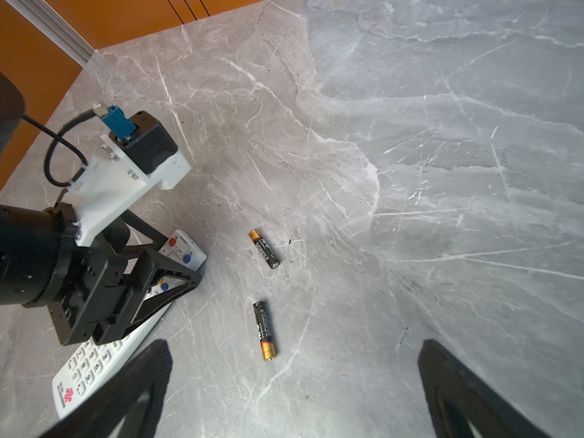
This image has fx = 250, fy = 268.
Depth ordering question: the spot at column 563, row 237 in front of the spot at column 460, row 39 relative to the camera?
Yep
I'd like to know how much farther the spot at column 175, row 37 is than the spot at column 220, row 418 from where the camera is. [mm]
298 millimeters
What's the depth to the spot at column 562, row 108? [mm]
194 millimeters
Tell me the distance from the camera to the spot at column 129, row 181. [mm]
181 millimeters
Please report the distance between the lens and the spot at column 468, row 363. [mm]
160 millimeters
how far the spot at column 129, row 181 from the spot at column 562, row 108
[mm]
346 millimeters
